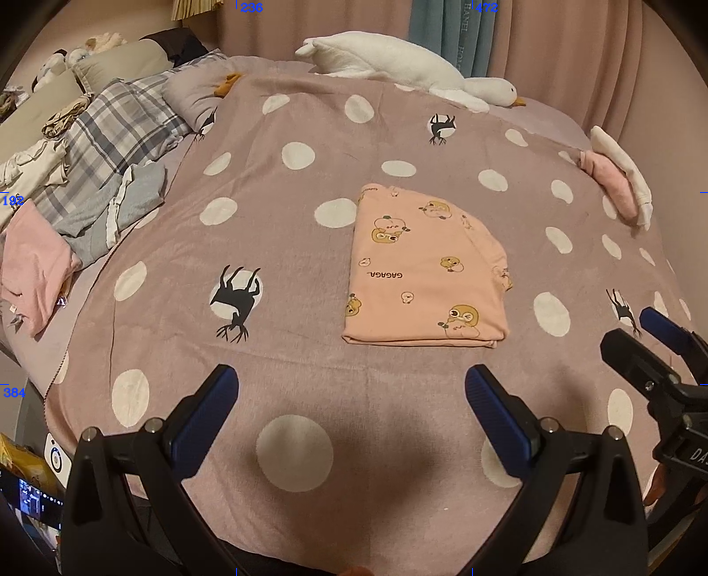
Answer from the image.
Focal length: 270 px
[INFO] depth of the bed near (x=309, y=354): 254 mm
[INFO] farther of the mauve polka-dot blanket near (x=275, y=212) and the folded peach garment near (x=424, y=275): the mauve polka-dot blanket
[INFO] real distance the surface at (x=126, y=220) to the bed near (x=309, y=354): 450 mm
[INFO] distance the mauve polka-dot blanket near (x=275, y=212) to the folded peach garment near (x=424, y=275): 245 mm
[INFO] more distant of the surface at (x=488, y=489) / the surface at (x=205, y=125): the surface at (x=205, y=125)
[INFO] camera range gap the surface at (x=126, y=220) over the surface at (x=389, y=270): 76 mm
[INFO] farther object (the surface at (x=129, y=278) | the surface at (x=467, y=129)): the surface at (x=467, y=129)
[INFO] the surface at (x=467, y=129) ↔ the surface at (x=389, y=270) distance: 470 mm
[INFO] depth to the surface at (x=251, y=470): 181 mm
